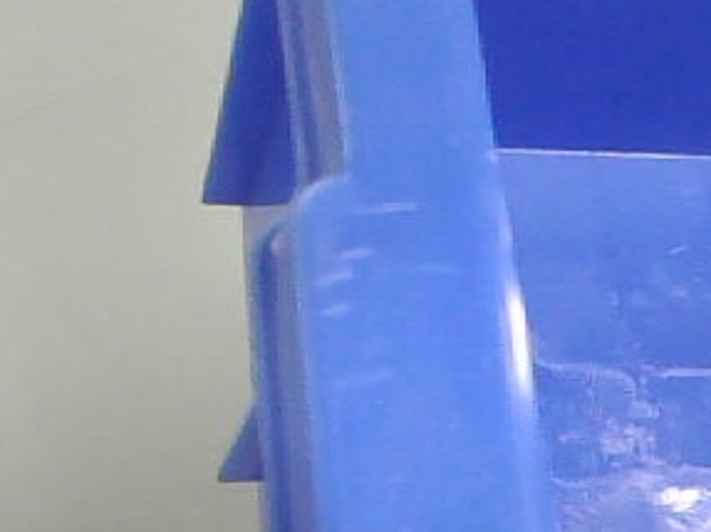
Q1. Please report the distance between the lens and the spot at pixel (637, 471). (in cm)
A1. 30.2 cm.

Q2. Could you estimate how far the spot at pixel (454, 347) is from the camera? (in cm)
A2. 9.6 cm.

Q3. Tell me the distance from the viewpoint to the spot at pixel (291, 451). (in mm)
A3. 99 mm.

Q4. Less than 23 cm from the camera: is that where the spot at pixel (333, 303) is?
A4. Yes.

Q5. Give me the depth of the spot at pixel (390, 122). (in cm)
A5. 10.4 cm.

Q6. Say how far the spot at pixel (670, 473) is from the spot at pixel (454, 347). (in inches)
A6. 8.4 in.

